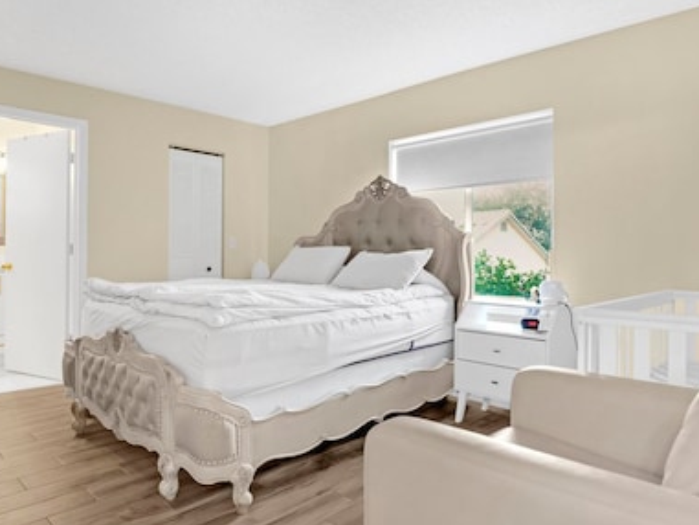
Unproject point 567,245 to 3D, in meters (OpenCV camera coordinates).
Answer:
(1.48, -0.13, 3.65)

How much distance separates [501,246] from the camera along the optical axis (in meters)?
4.14

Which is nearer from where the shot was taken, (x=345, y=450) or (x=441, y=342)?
(x=345, y=450)

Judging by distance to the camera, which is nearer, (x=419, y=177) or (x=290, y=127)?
(x=419, y=177)

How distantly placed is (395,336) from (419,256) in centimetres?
87

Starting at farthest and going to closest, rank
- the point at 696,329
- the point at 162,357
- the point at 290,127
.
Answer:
the point at 290,127, the point at 162,357, the point at 696,329

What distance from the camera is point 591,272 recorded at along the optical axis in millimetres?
3543

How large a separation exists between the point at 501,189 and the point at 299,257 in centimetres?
173

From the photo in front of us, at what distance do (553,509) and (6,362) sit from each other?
16.3 ft

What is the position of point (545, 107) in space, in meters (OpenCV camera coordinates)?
(1.37, -1.10, 3.70)

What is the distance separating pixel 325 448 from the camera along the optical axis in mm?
2856

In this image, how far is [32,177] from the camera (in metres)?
4.28

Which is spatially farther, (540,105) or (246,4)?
(540,105)

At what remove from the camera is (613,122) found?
3.43 m

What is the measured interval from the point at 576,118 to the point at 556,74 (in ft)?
1.16

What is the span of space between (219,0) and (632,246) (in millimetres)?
2921

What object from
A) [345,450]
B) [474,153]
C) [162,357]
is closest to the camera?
[162,357]

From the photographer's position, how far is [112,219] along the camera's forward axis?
14.4 feet

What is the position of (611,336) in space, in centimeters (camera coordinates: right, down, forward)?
(104, 29, 215)

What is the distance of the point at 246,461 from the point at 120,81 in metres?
3.40

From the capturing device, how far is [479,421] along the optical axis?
337 centimetres

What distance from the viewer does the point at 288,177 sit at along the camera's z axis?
18.0ft

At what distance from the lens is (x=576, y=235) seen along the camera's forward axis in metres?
3.61
